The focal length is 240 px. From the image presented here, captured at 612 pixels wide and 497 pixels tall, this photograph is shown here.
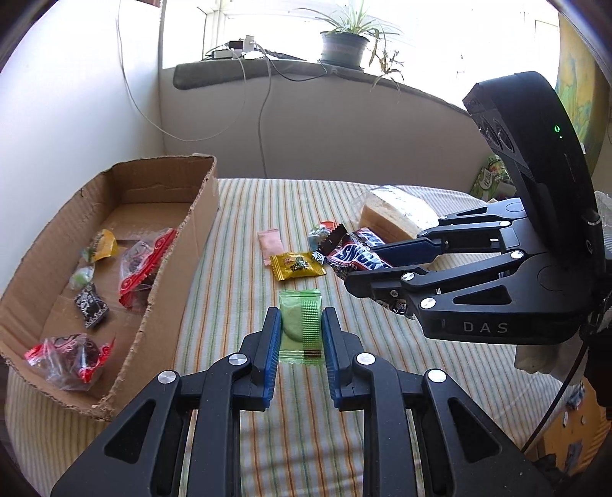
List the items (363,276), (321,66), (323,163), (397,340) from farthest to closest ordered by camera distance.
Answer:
(323,163) > (321,66) > (397,340) > (363,276)

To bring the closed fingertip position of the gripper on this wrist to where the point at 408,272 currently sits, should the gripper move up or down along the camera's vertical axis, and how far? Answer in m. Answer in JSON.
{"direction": "up", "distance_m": 0.024}

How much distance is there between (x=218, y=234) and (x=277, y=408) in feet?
0.574

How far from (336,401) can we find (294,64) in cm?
65.8

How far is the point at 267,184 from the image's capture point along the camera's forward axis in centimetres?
31.4

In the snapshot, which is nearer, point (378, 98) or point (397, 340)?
point (397, 340)

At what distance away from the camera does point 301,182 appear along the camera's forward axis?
0.329m

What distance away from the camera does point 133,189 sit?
24.5 cm

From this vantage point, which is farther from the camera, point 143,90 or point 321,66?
point 321,66

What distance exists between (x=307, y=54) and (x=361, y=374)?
1243mm

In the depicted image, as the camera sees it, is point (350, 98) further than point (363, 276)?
Yes

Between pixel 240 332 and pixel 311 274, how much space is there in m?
0.081

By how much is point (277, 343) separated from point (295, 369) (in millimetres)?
61

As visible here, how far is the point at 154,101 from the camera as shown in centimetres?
43.2

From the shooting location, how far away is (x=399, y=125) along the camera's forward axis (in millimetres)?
603

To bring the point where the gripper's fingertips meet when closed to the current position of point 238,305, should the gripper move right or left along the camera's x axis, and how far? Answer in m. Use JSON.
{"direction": "left", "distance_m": 0.049}

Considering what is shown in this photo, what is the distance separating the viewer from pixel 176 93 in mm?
454

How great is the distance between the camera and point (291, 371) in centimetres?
14.4

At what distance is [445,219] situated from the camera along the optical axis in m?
0.153

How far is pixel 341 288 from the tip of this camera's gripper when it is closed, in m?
0.082

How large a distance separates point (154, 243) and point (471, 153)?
102.3 centimetres

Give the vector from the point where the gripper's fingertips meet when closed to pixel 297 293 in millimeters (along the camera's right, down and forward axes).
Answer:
(-2, -12, 3)

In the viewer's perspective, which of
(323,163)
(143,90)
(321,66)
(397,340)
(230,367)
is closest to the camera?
(230,367)

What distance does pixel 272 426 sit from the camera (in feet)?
0.375

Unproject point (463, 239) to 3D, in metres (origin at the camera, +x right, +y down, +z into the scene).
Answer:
(0.109, -0.009, 0.130)

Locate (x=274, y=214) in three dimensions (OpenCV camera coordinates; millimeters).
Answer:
(-31, -45, 267)

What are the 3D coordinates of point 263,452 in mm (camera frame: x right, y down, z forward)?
(-22, 118, 101)
